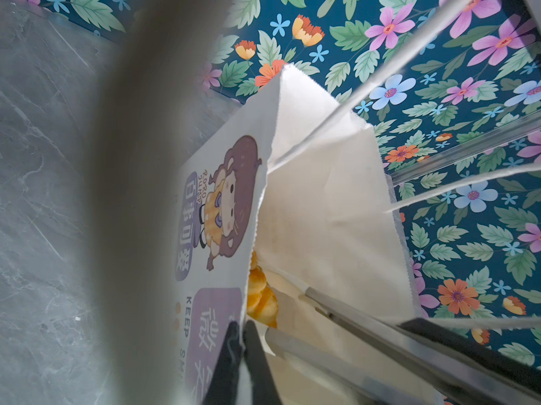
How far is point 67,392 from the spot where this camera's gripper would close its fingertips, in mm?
283

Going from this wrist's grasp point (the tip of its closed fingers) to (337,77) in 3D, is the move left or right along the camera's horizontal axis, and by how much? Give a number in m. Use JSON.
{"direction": "right", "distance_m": 0.144}

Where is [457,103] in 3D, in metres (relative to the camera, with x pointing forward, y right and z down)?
(0.576, 0.429, -0.214)

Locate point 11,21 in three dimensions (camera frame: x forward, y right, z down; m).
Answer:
(0.287, -0.373, -0.245)

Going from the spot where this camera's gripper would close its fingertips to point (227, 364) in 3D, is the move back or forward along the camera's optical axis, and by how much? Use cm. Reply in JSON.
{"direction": "back", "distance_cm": 2.6}

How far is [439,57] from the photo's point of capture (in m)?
0.467

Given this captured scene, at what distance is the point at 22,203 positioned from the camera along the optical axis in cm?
24.0

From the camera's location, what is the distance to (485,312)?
0.645m

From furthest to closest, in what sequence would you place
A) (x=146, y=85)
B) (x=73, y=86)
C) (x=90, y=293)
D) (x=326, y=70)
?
1. (x=326, y=70)
2. (x=146, y=85)
3. (x=73, y=86)
4. (x=90, y=293)

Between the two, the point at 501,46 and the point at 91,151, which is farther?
the point at 501,46

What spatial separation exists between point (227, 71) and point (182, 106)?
0.117 meters

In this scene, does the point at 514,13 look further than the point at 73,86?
Yes

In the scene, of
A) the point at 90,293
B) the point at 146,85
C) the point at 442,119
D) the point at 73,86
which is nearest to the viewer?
the point at 90,293

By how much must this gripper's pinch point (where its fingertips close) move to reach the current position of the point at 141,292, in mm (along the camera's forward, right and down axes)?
(193, -164, 63)

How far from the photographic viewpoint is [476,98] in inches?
22.09

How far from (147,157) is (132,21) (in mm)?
221

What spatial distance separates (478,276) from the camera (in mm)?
664

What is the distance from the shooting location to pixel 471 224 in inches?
27.25

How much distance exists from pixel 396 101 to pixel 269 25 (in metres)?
0.345

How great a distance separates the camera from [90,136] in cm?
30.5

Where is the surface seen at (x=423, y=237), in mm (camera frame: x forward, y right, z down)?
(774, 479, 104)

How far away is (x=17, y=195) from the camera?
239 millimetres

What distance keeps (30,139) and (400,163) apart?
2.988 ft

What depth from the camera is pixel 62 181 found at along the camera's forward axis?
0.884 feet

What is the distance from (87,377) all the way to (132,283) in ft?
0.331

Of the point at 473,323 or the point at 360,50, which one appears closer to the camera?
the point at 360,50

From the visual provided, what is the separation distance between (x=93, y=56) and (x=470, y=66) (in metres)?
0.694
